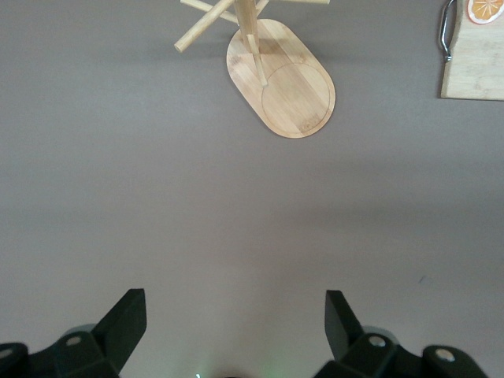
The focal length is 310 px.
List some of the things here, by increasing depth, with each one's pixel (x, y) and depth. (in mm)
- wooden cutting board: [475, 70]; 512 mm
- wooden mug rack: [274, 71]; 527 mm

